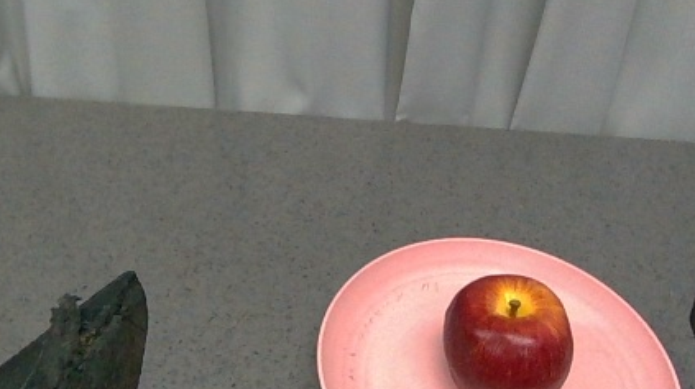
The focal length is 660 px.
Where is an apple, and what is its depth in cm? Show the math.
Pixel: (508, 332)
Opposite edges: (444, 346), (572, 346)
Span in the image = 572 - 444 = 128 px
True span ≈ 7.3 cm
Distance = focal length · true span / span in the image = 660 · 7.3 / 128 = 37.6 cm
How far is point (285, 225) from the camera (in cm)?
55.7
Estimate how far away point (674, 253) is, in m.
0.560
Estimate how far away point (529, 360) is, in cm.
36.4
